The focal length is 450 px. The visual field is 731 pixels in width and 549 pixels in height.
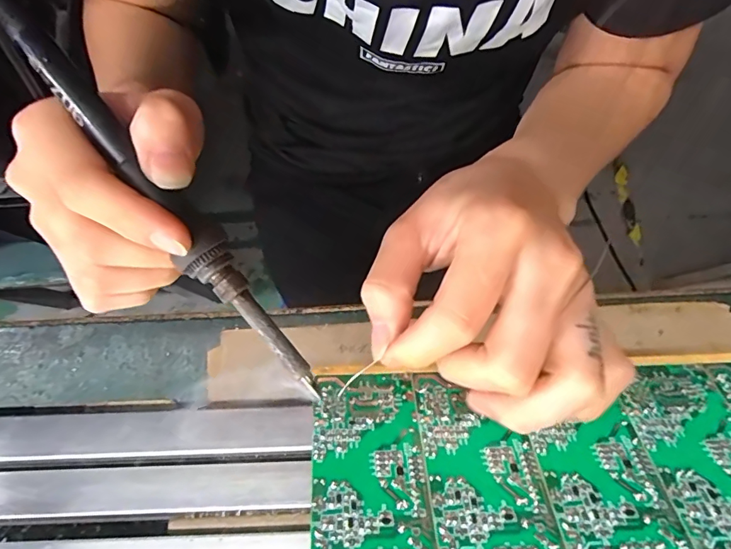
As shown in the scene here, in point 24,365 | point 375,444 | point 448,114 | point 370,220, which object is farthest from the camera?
point 370,220

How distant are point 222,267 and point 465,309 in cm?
9.2

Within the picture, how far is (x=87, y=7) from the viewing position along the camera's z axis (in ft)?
1.149

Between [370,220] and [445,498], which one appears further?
[370,220]

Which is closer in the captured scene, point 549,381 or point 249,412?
point 549,381

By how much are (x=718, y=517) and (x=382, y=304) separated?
0.141 meters

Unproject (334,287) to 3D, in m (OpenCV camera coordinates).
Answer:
(-0.036, 0.015, 0.528)

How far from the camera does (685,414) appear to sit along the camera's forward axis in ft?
0.649

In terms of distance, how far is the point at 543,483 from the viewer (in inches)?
6.93

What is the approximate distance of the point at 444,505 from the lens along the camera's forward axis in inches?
6.66

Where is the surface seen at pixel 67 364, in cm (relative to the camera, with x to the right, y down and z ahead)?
(-20.9, 6.3, 30.9)

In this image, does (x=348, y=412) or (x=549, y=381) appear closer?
(x=549, y=381)

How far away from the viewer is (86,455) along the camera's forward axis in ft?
0.812

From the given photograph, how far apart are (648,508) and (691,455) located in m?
0.032

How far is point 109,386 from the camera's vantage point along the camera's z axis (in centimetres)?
31.0

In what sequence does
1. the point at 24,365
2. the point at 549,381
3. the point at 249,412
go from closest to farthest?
1. the point at 549,381
2. the point at 249,412
3. the point at 24,365

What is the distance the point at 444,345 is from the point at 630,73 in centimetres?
30.0

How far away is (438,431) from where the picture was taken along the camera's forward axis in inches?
7.43

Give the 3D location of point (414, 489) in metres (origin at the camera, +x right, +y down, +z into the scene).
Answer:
(0.018, 0.080, 0.172)

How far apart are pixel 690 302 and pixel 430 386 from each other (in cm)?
25.2

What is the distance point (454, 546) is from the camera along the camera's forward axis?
16.0 cm

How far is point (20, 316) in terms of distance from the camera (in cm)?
102.7

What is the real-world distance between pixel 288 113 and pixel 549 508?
39.2 cm
